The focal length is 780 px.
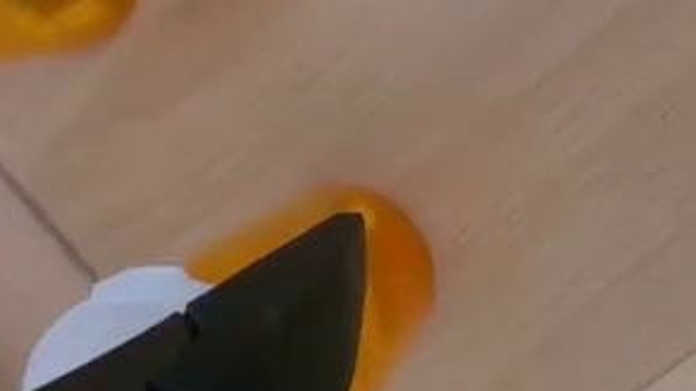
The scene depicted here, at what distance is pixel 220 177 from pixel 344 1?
50mm

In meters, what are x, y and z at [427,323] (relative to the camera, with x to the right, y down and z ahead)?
(0.018, 0.027, 0.169)

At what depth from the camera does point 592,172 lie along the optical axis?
0.146 meters

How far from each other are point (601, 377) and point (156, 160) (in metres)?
0.109

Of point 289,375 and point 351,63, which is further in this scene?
point 351,63

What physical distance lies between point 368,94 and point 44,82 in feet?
0.265

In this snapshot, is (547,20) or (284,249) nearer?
(284,249)

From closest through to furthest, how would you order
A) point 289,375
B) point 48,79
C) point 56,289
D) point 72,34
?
point 289,375
point 72,34
point 48,79
point 56,289

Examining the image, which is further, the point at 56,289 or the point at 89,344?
the point at 56,289

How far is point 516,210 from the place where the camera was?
6.08 inches

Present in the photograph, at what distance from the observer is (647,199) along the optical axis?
14.3 cm

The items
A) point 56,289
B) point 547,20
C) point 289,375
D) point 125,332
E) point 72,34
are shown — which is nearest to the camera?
point 289,375

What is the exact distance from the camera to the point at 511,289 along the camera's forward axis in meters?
0.159

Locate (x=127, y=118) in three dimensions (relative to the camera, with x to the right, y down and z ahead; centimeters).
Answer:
(-4.9, -1.8, 18.6)

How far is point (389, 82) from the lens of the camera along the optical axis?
158mm

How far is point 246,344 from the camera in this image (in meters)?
0.072

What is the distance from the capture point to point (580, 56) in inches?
5.55

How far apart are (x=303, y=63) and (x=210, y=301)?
9.1cm

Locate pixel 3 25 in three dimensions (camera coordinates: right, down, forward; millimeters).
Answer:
(-61, -31, 150)

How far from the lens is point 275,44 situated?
166 mm

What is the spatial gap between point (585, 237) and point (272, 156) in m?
0.069

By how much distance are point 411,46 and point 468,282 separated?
0.165 feet

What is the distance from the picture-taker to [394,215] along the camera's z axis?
16.3 centimetres
